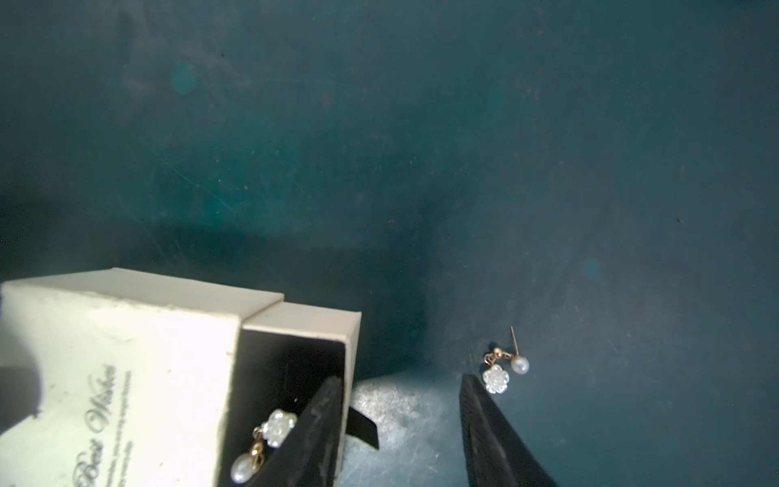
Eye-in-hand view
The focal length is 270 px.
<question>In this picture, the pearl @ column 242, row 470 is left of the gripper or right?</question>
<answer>left</answer>
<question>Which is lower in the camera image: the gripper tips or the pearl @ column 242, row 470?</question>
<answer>the pearl @ column 242, row 470</answer>
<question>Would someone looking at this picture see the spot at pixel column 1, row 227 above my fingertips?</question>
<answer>yes</answer>
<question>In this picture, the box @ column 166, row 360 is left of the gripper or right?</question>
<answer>left</answer>
